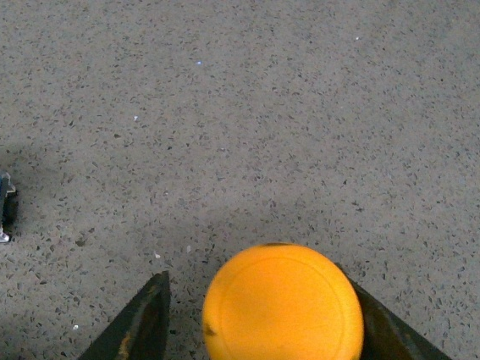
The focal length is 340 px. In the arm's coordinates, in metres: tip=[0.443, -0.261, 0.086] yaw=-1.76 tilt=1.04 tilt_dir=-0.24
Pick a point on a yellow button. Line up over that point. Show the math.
Yellow button: pixel (283, 318)
Going straight down, the gripper lands at: (241, 279)
Offset right in the image: about 0.005 m
Offset up in the image: about -0.015 m
Image right, in the arm's axes = (cos(yaw), sin(yaw)) = (cos(-1.76), sin(-1.76)) = (-0.188, -0.982)
Image up, in the arm's axes = (-sin(yaw), cos(yaw)) = (0.982, -0.188)
Move = offset right * image right + offset up * image up = 0.005 * (-0.188, -0.982) + (-0.015) * (0.982, -0.188) = (-0.016, -0.002) m
New position = tip + move = (0.443, -0.261) + (-0.016, -0.002) = (0.427, -0.263) m
Distance to move = sqrt((-0.016)^2 + (-0.002)^2) = 0.016 m
Already lined up (within 0.02 m)? 0.016 < 0.02, so yes
